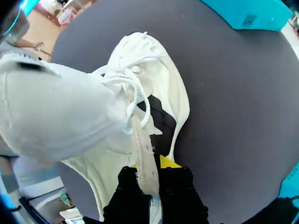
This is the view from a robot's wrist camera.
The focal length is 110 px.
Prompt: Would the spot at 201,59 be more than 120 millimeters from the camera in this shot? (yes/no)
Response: Yes.

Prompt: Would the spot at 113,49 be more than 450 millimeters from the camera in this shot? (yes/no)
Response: No.

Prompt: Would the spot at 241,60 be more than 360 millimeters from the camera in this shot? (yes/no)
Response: No.

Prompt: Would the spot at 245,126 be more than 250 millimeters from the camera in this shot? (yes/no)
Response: No.

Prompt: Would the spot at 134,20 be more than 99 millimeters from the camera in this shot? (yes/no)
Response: Yes.

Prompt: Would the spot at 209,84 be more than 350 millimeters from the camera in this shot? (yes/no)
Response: No.

